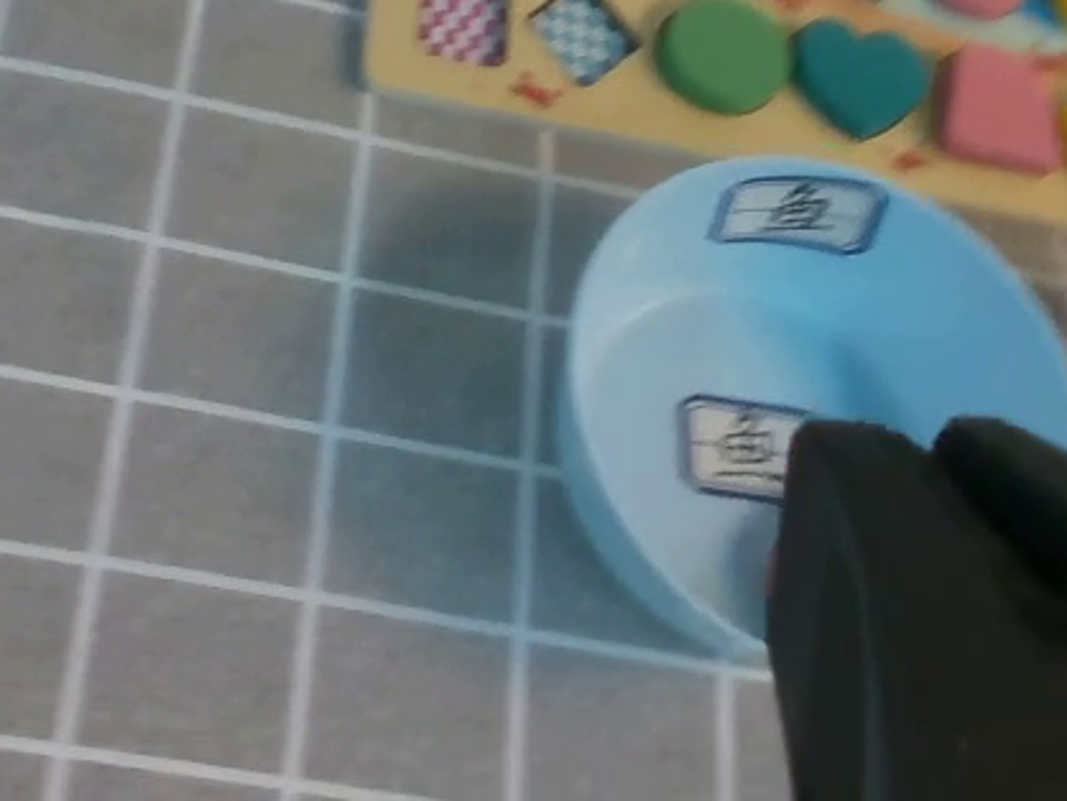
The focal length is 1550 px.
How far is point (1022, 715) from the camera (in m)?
0.072
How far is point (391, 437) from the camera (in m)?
0.380
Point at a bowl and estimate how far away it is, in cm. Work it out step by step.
Position in the image: (761, 297)
Endpoints: (572, 504), (995, 253)
Size in pixels = √((995 - 572)² + (504 - 253)²) = 492 px
Actual size ≈ 12.1 cm
Distance from the camera = focal length × actual size / size in pixels = 1550 × 12.1 / 492 = 38.1 cm
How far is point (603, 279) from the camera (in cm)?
36.8
